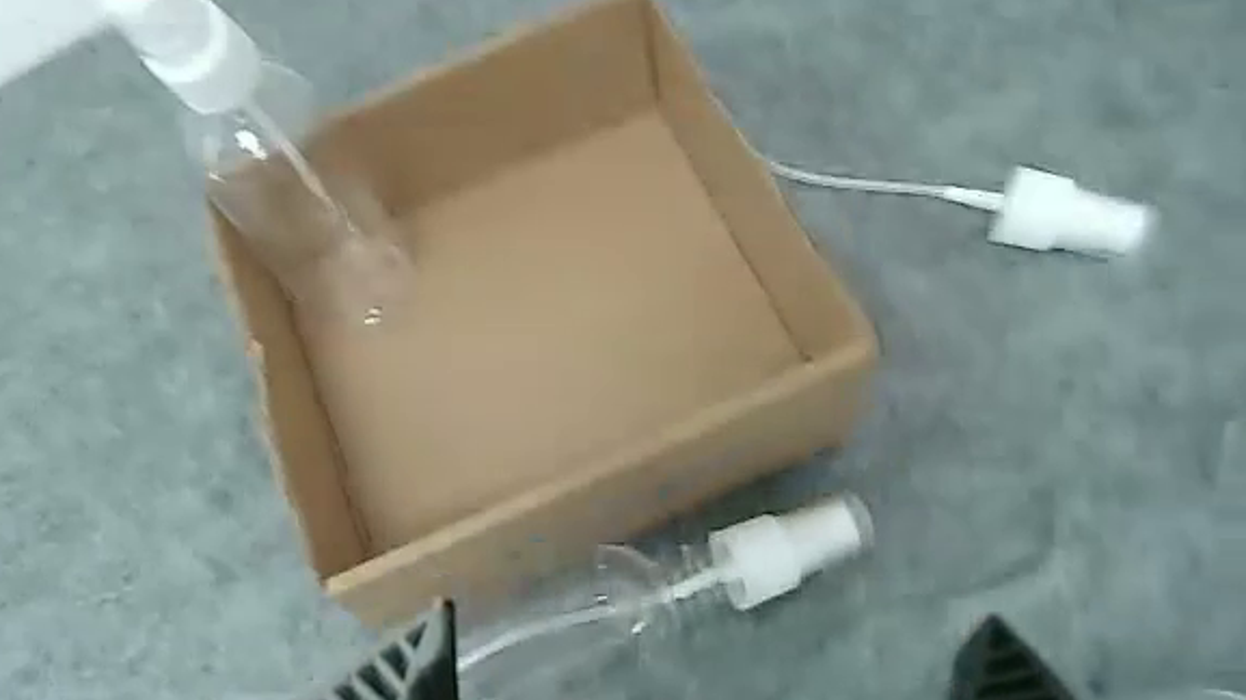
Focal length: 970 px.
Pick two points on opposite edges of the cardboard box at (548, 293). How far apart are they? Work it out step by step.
Real size ~ 16.1 cm
Endpoints: (266, 421), (776, 192)
Size in pixels = sqrt((776 - 266)**2 + (421 - 192)**2) = 559 px
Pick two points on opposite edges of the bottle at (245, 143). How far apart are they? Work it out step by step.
Real size ~ 3.6 cm
Endpoints: (203, 169), (314, 102)
Size in pixels = sqrt((314 - 203)**2 + (169 - 102)**2) = 130 px
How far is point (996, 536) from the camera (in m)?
0.28
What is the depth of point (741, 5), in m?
0.37
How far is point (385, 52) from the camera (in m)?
0.40
